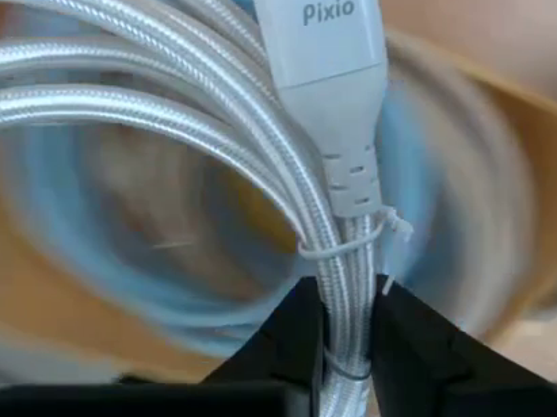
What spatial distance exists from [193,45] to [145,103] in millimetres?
17

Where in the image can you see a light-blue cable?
[39, 202]

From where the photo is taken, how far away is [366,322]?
9.3 centimetres

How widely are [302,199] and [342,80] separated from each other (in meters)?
0.025

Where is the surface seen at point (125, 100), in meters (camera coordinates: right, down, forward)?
(-0.033, -0.023, 0.096)

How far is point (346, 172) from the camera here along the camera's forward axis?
88 mm

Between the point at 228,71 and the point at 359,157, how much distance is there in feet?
0.103

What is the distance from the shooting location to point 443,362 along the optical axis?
0.203ft

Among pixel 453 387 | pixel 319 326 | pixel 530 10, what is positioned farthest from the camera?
pixel 530 10

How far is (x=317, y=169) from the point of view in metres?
0.091

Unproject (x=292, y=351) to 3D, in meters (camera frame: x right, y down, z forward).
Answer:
(0.002, 0.022, 0.066)

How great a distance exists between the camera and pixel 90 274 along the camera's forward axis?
149 mm

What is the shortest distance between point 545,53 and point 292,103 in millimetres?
130

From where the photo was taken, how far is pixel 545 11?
6.04 inches

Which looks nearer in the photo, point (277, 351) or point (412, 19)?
point (277, 351)

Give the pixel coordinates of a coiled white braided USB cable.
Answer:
(67, 95)

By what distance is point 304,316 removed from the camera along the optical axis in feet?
0.261

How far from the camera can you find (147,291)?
5.84 inches

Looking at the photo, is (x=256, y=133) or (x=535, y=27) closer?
(x=256, y=133)
